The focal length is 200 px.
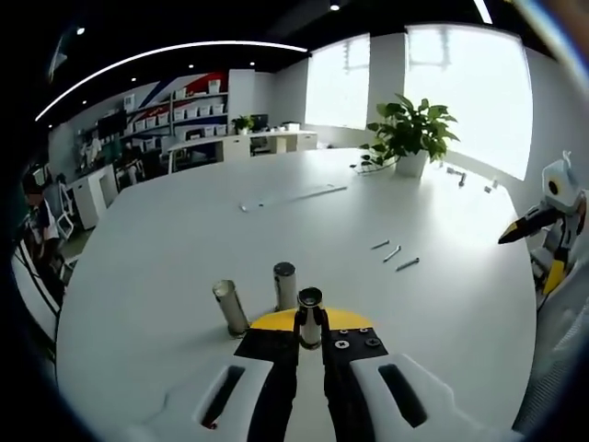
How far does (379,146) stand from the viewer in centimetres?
68.9

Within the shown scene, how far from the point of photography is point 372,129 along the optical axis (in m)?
0.72

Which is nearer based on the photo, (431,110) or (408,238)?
(408,238)

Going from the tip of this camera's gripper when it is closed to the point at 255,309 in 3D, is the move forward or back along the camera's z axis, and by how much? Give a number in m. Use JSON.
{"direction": "forward", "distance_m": 0.079}

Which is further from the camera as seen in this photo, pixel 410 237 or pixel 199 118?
pixel 199 118

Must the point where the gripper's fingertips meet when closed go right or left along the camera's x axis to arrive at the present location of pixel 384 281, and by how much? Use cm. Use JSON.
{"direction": "right", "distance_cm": 9.9}

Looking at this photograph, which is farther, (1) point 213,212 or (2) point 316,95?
(2) point 316,95

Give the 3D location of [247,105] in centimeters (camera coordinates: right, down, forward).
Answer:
(-159.9, -322.4, 436.6)

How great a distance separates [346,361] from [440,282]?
0.25 meters

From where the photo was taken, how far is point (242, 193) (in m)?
0.48

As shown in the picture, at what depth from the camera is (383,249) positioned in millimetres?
298

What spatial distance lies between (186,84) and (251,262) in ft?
19.02

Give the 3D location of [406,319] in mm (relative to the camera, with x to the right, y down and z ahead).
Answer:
(113, 107, 180)

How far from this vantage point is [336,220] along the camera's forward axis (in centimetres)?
37.5

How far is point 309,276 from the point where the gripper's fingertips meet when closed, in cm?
12.9

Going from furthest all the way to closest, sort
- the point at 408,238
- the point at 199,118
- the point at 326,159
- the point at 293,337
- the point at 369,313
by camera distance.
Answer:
the point at 199,118
the point at 326,159
the point at 408,238
the point at 369,313
the point at 293,337

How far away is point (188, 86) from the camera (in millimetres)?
3442

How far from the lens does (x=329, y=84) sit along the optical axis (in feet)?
10.10

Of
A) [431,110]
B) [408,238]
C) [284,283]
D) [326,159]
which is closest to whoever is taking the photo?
[284,283]

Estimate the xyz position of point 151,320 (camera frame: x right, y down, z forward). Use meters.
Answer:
(-0.182, 0.113, 0.153)

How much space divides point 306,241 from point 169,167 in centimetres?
291.9

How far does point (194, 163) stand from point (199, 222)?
174.83 inches

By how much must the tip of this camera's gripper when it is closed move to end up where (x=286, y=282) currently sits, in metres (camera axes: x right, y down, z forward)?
(-0.020, -0.010, 0.045)

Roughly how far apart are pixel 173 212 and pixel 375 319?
46.2cm

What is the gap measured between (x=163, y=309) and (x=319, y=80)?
435.5 centimetres

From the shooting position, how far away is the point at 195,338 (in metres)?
0.15

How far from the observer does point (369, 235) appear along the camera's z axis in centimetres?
33.3
